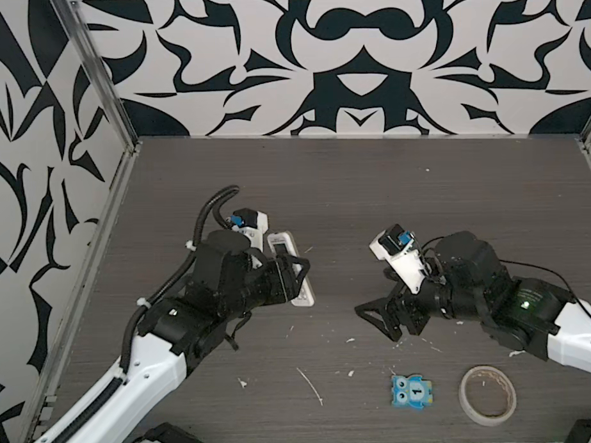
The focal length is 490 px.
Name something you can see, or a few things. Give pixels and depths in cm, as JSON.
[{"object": "blue owl figure", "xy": [415, 390], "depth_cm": 82.9}]
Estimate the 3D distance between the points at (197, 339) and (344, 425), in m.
0.38
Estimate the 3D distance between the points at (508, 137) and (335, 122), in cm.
45.6
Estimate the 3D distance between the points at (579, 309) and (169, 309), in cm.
46.9
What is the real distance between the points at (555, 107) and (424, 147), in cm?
33.8
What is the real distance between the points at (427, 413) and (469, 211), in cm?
45.1
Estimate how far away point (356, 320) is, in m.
0.72
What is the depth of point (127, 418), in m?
0.49
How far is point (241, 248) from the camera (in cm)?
60.8
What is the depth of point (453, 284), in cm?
60.5
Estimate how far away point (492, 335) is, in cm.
58.9
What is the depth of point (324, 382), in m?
0.86
